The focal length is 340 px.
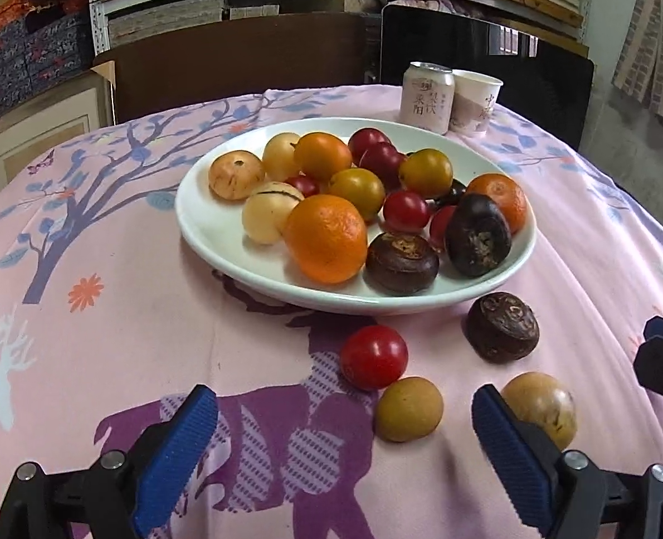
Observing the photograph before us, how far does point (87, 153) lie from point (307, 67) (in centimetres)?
82.2

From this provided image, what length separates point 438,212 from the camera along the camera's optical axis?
0.703 ft

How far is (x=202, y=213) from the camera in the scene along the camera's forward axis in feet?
0.736

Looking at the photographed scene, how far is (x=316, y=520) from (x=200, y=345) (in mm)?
105

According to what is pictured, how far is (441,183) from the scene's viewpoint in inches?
8.68

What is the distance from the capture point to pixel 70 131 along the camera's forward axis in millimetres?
820

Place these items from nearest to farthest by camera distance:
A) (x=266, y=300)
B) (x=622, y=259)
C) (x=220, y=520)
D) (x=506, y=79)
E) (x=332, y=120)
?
(x=220, y=520)
(x=266, y=300)
(x=622, y=259)
(x=332, y=120)
(x=506, y=79)

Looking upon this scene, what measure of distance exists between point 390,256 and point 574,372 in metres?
0.129

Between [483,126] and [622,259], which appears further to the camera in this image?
[483,126]

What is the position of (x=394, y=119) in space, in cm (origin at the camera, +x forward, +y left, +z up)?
(43.6, -8.5, 20.9)

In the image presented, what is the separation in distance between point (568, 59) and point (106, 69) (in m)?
1.669

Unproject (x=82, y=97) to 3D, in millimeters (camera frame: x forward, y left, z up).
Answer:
(784, 801, 573)

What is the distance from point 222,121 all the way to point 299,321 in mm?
355

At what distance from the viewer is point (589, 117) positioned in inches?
44.89

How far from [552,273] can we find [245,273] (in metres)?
0.212

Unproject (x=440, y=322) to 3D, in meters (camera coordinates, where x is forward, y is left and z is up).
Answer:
(0.183, -0.061, -0.029)

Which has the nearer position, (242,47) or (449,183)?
(449,183)

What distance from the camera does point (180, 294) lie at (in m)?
0.195

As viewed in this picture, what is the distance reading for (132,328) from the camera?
6.90 inches

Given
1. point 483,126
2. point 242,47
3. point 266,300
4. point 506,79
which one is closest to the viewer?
point 266,300

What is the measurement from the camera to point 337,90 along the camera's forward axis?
0.530 meters

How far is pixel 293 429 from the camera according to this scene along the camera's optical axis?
0.139 m

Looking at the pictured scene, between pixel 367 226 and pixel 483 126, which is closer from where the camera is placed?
pixel 367 226
